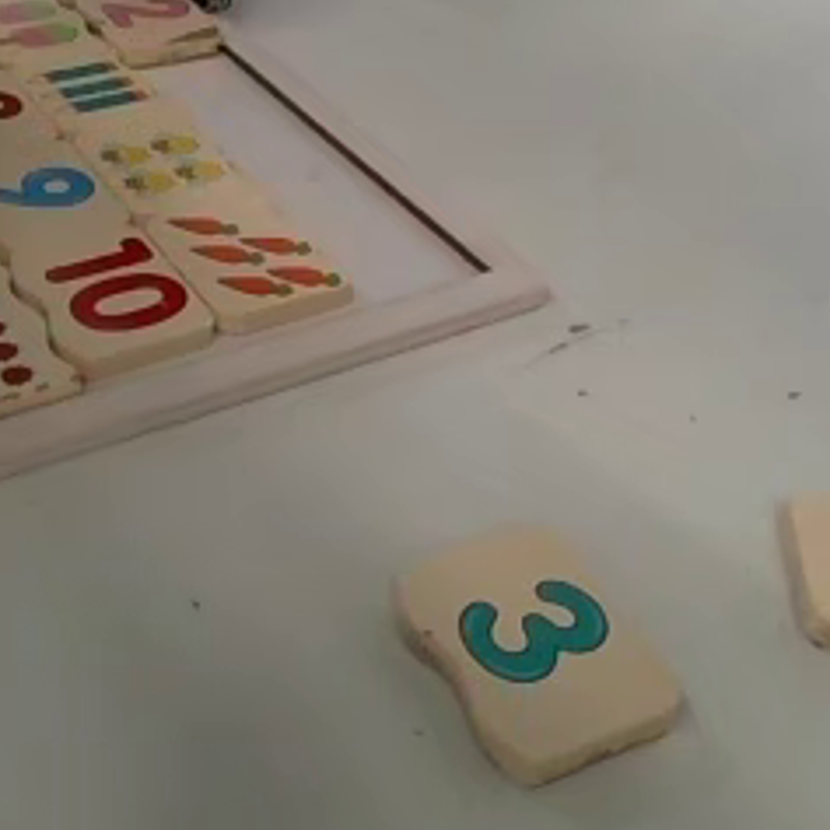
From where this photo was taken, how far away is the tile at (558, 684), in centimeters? 18.3 cm
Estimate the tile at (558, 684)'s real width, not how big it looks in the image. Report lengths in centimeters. 3.7 cm
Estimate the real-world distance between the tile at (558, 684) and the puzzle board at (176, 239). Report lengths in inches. 4.5 in
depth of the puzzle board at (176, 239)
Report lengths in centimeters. 26.5 cm
